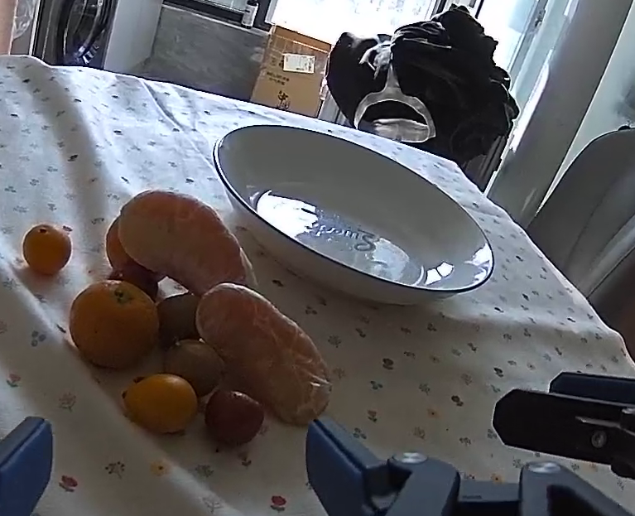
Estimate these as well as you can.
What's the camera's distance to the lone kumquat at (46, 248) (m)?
0.282 m.

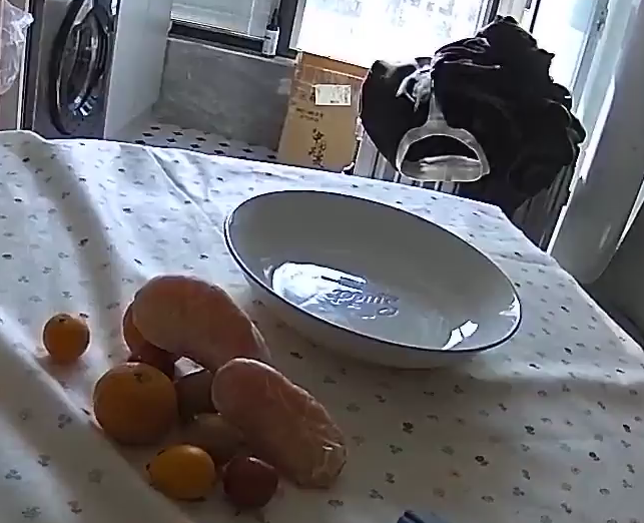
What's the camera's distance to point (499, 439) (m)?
0.419 m.

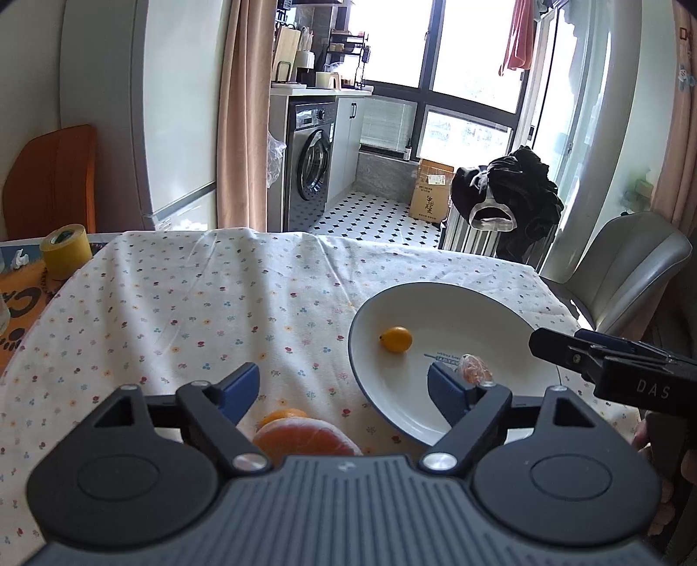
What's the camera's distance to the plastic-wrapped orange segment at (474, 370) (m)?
0.261 m.

